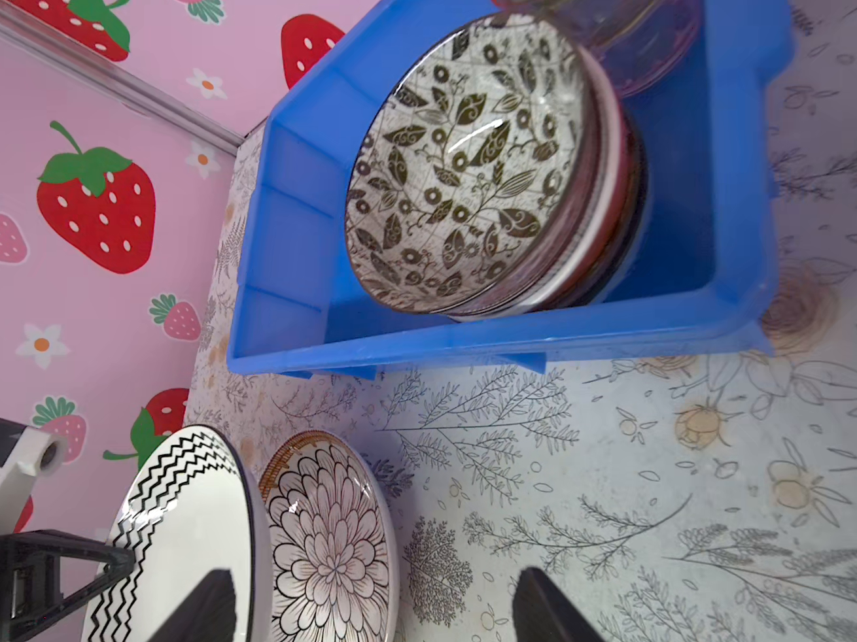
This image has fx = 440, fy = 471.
Direction check: does moving the zigzag-rimmed white plate near (192, 520) to the smooth blue plastic bin near (693, 297) mean going left or right in the image?
[1] right
[2] left
1
The gripper should line up with the small bowl near (470, 150); which way should it move sideways?
[1] left
[2] right
2
From the camera's point of view, does the zigzag-rimmed white plate near (192, 520) need to move closer or farther to get to the smooth blue plastic bin near (693, 297)?
[1] farther
[2] closer
2
Relative to where the zigzag-rimmed white plate near (192, 520) is in the frame, is the small bowl near (470, 150) up or down?
[1] up
[2] down
1
fingertips short of the small bowl near (470, 150) after moving the gripper 250 mm forward?
[1] No
[2] Yes
1
If the robot picked up the smooth blue plastic bin near (693, 297) and carried it over to the small bowl near (470, 150), would it move up or down in the image?
[1] up
[2] down
1
